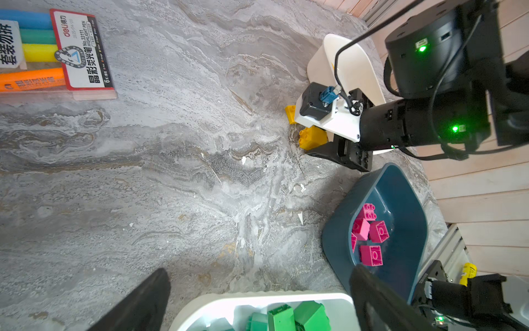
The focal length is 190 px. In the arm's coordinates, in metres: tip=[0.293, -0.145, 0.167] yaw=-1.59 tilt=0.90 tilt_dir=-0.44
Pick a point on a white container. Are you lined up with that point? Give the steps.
White container: pixel (256, 301)
Spot straight below the gripper: (198, 256)
Error right in the image ~ 0.046 m
Error up in the image ~ -0.035 m
Image right, in the arm's axes = (cos(yaw), sin(yaw)) = (cos(-1.59), sin(-1.59)) = (-0.019, -1.000)
Image up, in the arm's axes = (-sin(yaw), cos(yaw)) = (1.000, -0.019)
Move = error right * image right + error up * image up = 0.046 * (-0.019, -1.000) + (-0.035) * (1.000, -0.019) = (-0.036, -0.045) m
Target = tip + move = (0.293, -0.145) + (-0.036, -0.045) = (0.257, -0.190) m
Distance to move = sqrt((-0.036)**2 + (-0.045)**2) = 0.058 m
Lined up (within 0.02 m)? 0.058 >= 0.02, so no
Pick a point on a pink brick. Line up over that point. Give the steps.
Pink brick: pixel (370, 252)
Spot straight below the gripper: (198, 256)
Error right in the image ~ 0.296 m
Error up in the image ~ -0.005 m (as if seen from straight overhead; perspective puts the point's pixel above the landing spot)
Image right, in the arm's axes = (cos(yaw), sin(yaw)) = (cos(-1.59), sin(-1.59)) = (-0.019, -1.000)
Image up, in the arm's axes = (-sin(yaw), cos(yaw)) = (1.000, -0.019)
Move = error right * image right + error up * image up = 0.296 * (-0.019, -1.000) + (-0.005) * (1.000, -0.019) = (-0.011, -0.296) m
Target = tip + move = (0.293, -0.145) + (-0.011, -0.296) = (0.282, -0.441) m
Distance to move = sqrt((-0.011)**2 + (-0.296)**2) = 0.296 m
Lined up already (within 0.02 m)? 0.296 >= 0.02, so no
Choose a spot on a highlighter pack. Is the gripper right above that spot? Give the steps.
Highlighter pack: pixel (54, 64)
Spot straight below the gripper: (198, 256)
Error right in the image ~ -0.164 m
Error up in the image ~ 0.178 m
Image right, in the arm's axes = (cos(yaw), sin(yaw)) = (cos(-1.59), sin(-1.59)) = (-0.019, -1.000)
Image up, in the arm's axes = (-sin(yaw), cos(yaw)) = (1.000, -0.019)
Move = error right * image right + error up * image up = -0.164 * (-0.019, -1.000) + 0.178 * (1.000, -0.019) = (0.181, 0.161) m
Target = tip + move = (0.293, -0.145) + (0.181, 0.161) = (0.474, 0.016) m
Distance to move = sqrt(0.181**2 + 0.161**2) = 0.242 m
Lined up (within 0.02 m)? 0.242 >= 0.02, so no
